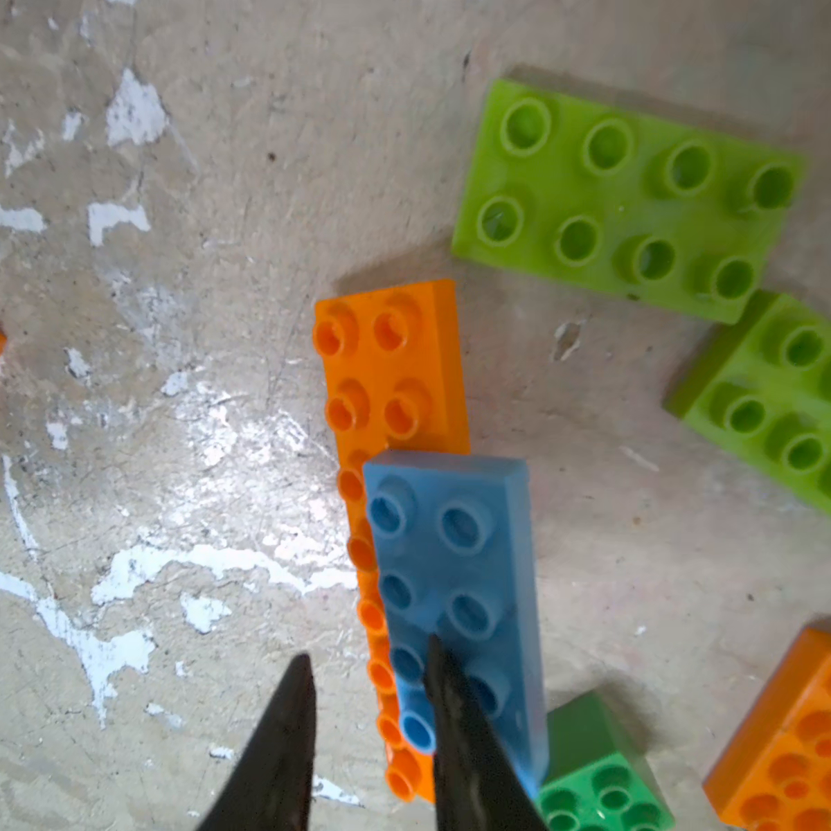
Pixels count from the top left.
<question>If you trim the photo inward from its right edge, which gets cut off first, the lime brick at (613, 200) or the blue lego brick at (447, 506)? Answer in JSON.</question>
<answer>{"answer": "the lime brick"}</answer>
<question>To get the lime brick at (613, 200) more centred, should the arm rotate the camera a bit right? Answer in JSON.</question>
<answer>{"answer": "yes"}</answer>
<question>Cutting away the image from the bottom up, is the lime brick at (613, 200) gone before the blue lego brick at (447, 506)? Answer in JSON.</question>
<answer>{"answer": "no"}</answer>
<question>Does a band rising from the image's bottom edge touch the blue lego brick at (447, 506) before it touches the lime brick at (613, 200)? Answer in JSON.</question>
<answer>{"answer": "yes"}</answer>
